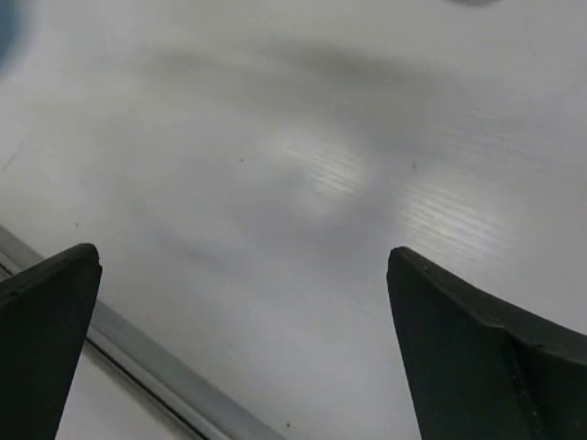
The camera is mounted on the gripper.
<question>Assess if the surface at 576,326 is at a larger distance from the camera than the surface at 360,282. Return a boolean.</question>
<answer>False</answer>
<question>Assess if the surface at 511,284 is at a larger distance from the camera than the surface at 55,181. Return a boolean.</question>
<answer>False</answer>
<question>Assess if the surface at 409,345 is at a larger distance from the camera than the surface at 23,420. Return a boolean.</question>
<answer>True</answer>
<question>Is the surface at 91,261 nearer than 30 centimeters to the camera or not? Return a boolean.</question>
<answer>True</answer>
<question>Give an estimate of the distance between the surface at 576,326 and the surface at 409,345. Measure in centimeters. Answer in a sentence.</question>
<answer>The surface at 576,326 and the surface at 409,345 sit about 17.9 centimeters from each other.</answer>
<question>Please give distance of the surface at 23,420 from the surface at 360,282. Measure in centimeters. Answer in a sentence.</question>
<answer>The segment joining the surface at 23,420 and the surface at 360,282 has a length of 24.2 centimeters.</answer>
